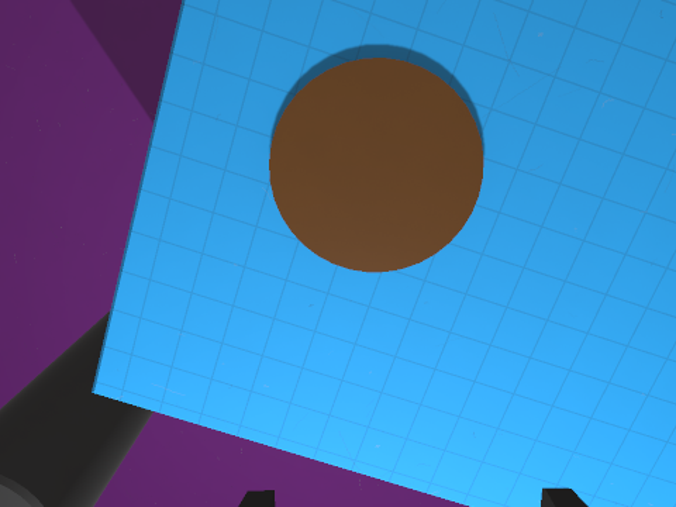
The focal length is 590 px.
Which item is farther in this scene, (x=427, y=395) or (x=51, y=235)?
(x=51, y=235)

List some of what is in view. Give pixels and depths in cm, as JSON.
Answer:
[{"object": "coaster", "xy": [376, 165], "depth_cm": 28.3}]

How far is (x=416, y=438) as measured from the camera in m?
0.327

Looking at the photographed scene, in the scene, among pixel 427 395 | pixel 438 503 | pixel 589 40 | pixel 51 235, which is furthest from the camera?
pixel 438 503

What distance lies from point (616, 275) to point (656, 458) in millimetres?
111

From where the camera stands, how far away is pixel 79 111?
1074mm

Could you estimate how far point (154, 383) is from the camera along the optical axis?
0.324 m

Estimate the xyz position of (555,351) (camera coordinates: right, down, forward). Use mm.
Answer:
(114, 51, 310)

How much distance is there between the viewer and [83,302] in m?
1.175

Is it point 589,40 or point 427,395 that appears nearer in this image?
point 589,40

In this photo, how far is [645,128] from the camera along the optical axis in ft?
0.910

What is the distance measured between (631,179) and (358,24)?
0.150 m

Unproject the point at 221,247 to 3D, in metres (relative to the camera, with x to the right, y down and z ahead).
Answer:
(-0.059, -0.003, 0.301)

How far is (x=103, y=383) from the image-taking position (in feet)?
1.066

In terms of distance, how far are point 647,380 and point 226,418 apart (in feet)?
0.747

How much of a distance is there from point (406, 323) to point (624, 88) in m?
0.153

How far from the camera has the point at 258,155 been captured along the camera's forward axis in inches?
11.32

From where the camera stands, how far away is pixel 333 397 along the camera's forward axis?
32.2 cm
